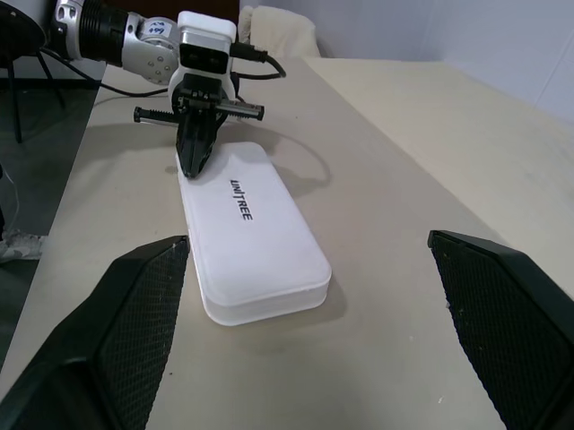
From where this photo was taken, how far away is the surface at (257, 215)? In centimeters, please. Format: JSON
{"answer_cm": 29.0}

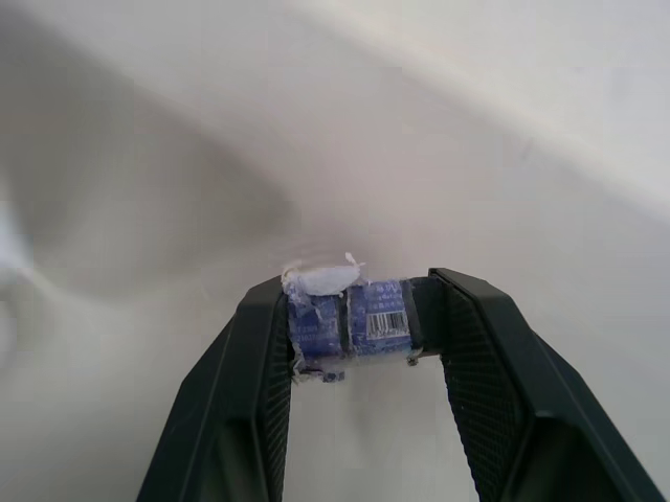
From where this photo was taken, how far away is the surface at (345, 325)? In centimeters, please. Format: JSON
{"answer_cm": 8.4}

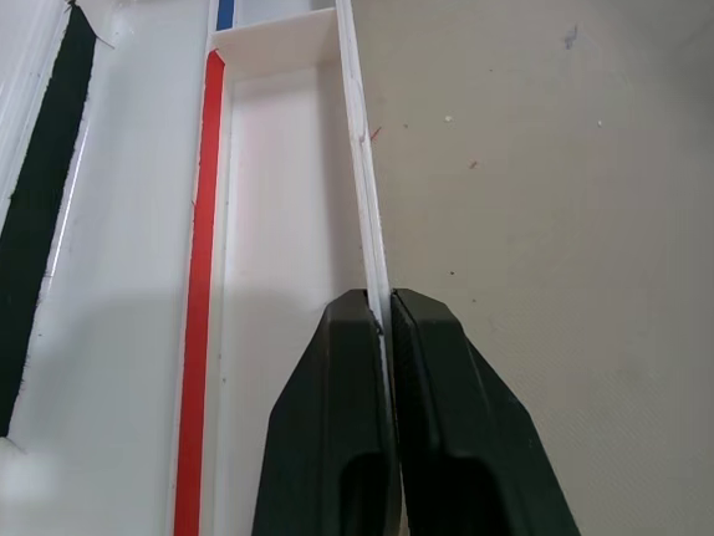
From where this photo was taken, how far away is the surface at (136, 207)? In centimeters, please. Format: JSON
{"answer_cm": 12.5}

